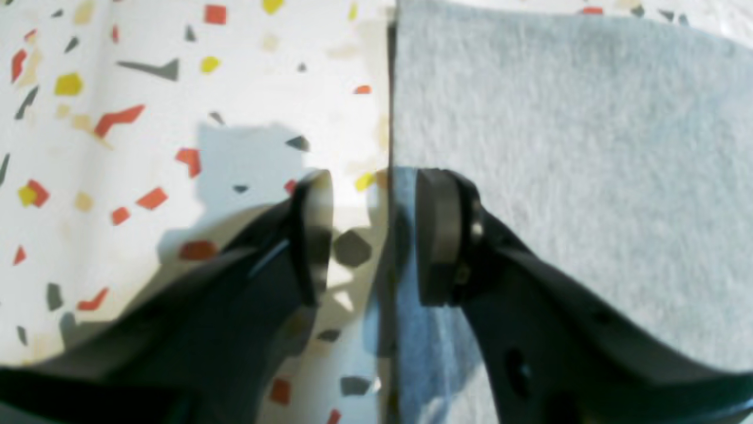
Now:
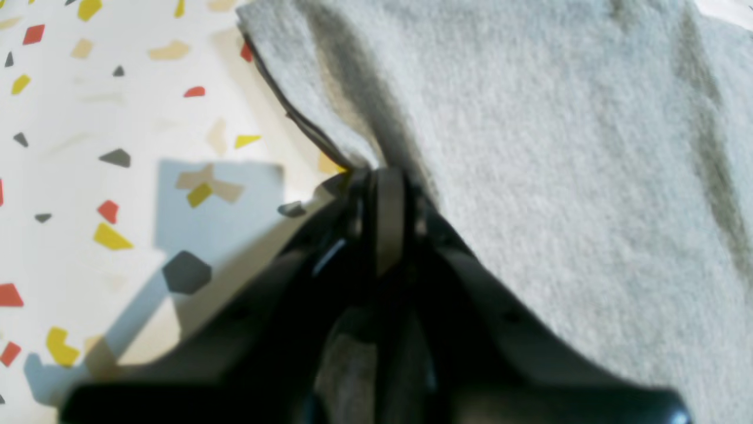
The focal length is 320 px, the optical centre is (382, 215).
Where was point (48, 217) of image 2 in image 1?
[245, 189]
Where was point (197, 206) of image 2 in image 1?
[362, 192]
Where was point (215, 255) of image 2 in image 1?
[375, 237]
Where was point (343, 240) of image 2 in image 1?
on the gripper
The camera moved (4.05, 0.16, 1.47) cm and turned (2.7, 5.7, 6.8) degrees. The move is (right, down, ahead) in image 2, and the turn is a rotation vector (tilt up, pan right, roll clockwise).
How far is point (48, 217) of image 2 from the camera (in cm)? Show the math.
Match in image 1: (245, 189)
Lens distortion: small
Without the rotation = (245, 189) rotated by (-2.7, -5.7, -6.8) degrees = (204, 222)
Parallax in x = 204 - 48 = 156 px
Pixels from centre = 204 - 382 = -178 px
Depth = (focal length × move right - pixels from centre × move ahead) / parallax = (320 × 4.05 - (-178) × 1.47) / 156 = (1296 - (-261.66)) / 156 = 1557.66 / 156 = 10.0 cm
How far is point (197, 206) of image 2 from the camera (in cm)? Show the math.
Match in image 1: (362, 192)
Lens distortion: small
Without the rotation = (362, 192) rotated by (-2.7, -5.7, -6.8) degrees = (328, 211)
Parallax in x = 328 - 197 = 131 px
Pixels from centre = 328 - 382 = -54 px
Depth = (focal length × move right - pixels from centre × move ahead) / parallax = (320 × 4.05 - (-54) × 1.47) / 131 = (1296 - (-79.38)) / 131 = 1375.38 / 131 = 10.5 cm
